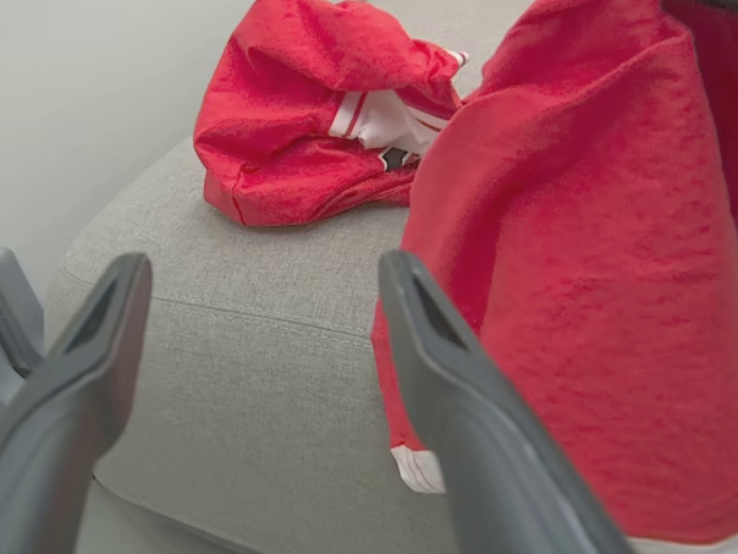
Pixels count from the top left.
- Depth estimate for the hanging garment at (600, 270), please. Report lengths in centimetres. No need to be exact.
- 17 centimetres from the camera.
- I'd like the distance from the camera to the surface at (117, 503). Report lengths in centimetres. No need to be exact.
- It's 65 centimetres away.
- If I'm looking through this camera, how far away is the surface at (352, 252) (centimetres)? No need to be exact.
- Maybe 38 centimetres.
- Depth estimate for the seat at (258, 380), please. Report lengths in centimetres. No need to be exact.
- 37 centimetres from the camera.
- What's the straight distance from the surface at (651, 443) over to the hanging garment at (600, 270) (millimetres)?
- Approximately 46 millimetres.
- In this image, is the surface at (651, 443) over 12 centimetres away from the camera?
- Yep
